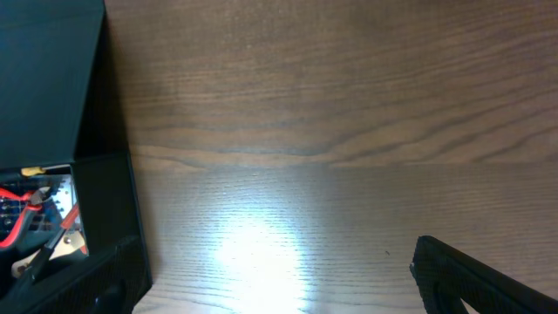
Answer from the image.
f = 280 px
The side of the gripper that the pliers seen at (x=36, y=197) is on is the left.
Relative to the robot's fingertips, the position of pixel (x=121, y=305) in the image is lower.
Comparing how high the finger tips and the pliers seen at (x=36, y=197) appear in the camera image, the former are lower.
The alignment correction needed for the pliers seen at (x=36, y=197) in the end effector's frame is 303 millimetres left and 123 millimetres down.
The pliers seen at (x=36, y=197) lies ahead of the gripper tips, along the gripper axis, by 224 millimetres.
